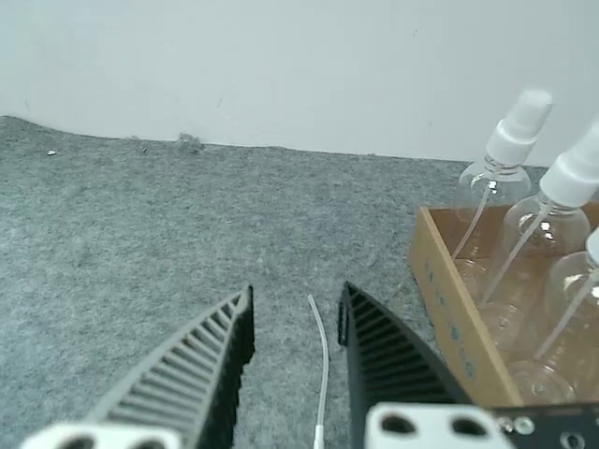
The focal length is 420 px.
If you stretched a string from point (491, 88) straight to point (480, 25), how long would it be in millimeters? Digits only.
64
How far does point (491, 88) lie from the point of view of this shot in millimeters? Digits only.
423
Distance of point (574, 35) from the lens in millimeters? Digits only.
374
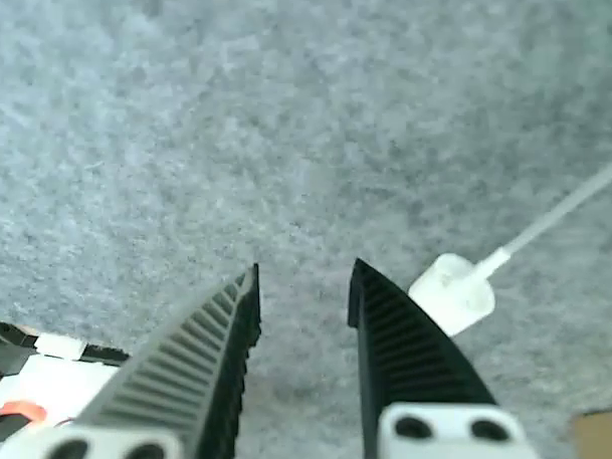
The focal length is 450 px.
If you stretched a string from point (379, 392) straight to point (44, 442), how long would it be in millimeters? Digits only.
58
How far does point (379, 392) lie from the point of view of this shot in millimeters? Digits only.
88
Distance of point (433, 391) from the lens in millimeters? Digits only.
86
